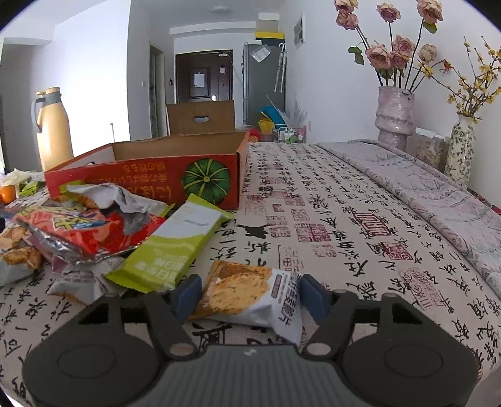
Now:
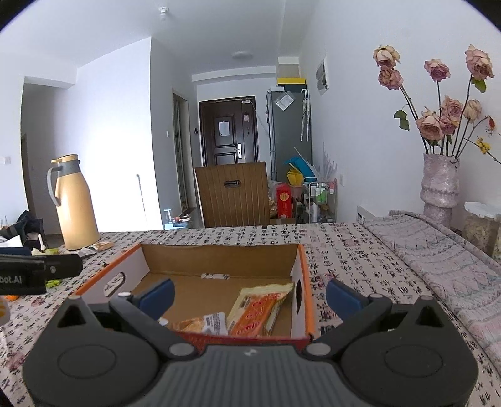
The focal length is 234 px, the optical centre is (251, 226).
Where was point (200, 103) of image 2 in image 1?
[177, 56]
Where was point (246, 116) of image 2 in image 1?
[222, 69]
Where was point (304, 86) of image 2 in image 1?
[282, 41]
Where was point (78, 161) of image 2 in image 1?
[60, 94]
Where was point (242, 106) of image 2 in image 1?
[219, 59]
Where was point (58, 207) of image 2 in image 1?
[39, 134]
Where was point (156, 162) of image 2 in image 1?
[130, 111]
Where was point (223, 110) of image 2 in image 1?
[199, 62]
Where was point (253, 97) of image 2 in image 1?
[230, 51]
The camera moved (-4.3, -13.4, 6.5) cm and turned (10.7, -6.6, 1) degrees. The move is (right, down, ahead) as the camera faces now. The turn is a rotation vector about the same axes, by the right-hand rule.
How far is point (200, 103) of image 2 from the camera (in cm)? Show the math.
Same point in image 1: (177, 56)
Lens distortion: too large to triangulate
Depth by eye: about 434.5 cm
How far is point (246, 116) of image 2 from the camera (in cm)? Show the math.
Same point in image 1: (222, 69)
Lens distortion: too large to triangulate
Depth by eye: about 442.6 cm
